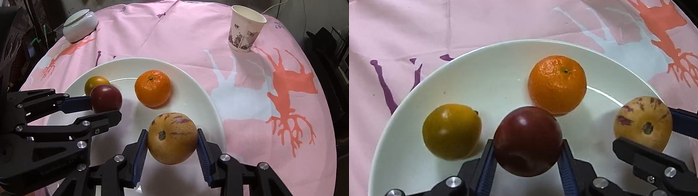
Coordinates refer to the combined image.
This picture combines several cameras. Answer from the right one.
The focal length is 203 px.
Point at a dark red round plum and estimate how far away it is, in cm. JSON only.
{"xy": [528, 140], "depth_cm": 10.0}
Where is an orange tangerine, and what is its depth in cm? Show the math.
Pixel: (557, 85)
Opposite edges: (531, 70), (583, 98)
Size in the image = sqrt((583 - 531)**2 + (98 - 70)**2) = 59 px
Actual size ~ 4.5 cm
Depth = focal length * actual size / size in the image = 203 * 4.5 / 59 = 15.5 cm
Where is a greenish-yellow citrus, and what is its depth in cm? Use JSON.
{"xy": [451, 130], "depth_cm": 12.0}
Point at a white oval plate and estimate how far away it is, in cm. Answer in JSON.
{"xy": [394, 133], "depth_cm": 12.0}
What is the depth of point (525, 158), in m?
0.102
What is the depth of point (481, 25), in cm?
22.6
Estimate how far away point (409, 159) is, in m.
0.125
